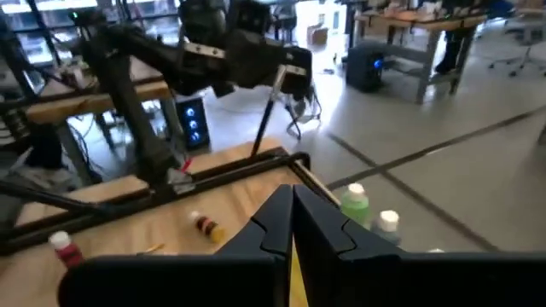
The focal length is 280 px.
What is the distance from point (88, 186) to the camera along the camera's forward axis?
1632 mm

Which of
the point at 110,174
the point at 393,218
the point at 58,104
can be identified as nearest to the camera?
the point at 393,218

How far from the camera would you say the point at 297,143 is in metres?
2.562

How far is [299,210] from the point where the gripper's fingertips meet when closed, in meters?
0.024

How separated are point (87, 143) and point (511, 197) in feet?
11.460

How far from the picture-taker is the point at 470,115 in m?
2.803

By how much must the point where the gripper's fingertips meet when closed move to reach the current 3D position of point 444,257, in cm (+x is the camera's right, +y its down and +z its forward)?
(1.2, -0.5, -7.4)

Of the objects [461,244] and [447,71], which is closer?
[461,244]

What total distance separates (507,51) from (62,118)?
5.444 metres

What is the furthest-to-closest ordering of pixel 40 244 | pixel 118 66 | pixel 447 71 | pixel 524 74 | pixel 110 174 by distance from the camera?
pixel 524 74
pixel 447 71
pixel 110 174
pixel 40 244
pixel 118 66

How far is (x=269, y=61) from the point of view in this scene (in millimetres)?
320

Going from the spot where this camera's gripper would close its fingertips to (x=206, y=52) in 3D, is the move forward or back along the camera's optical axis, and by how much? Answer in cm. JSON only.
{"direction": "forward", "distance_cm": 21.2}

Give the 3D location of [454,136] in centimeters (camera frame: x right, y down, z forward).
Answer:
(164.9, -12.1, 248.9)

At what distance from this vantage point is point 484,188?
1911 millimetres

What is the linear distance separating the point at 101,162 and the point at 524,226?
3.072 metres

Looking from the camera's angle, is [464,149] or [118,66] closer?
[118,66]

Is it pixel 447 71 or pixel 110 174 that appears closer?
pixel 110 174

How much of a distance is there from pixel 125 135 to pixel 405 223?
8.547 feet

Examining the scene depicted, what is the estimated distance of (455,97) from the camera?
3176 millimetres

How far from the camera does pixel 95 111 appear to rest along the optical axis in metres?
1.462

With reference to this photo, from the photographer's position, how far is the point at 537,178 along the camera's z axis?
1948 mm

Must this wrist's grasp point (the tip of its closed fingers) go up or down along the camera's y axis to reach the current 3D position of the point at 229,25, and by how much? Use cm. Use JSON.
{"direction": "up", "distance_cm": 18.3}

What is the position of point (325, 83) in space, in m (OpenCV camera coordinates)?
(0.738, -0.909, 3.816)

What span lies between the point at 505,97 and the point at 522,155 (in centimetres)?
125.4

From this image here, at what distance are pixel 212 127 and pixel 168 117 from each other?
1.055 meters

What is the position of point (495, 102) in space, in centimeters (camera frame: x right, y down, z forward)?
(243.8, -51.7, 299.7)

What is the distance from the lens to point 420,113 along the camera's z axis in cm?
292.2
